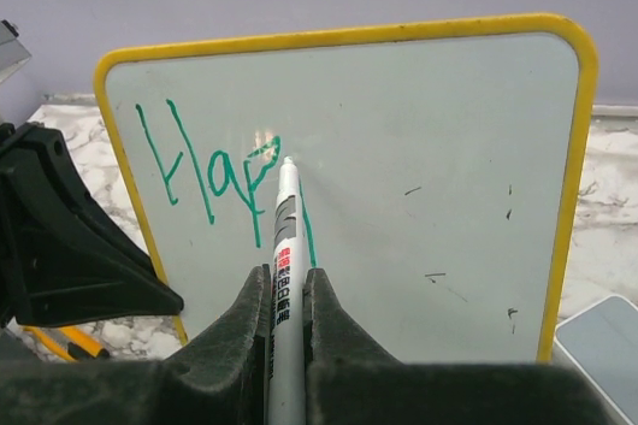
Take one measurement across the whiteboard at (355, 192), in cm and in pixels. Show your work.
Physical size ≈ 20.9 cm
Opposite edges: (132, 200), (578, 186)
Size in pixels = √((578 − 132)² + (200 − 186)²) = 446 px
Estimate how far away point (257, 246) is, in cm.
24.3
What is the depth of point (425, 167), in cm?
19.8
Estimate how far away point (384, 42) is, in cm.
17.8
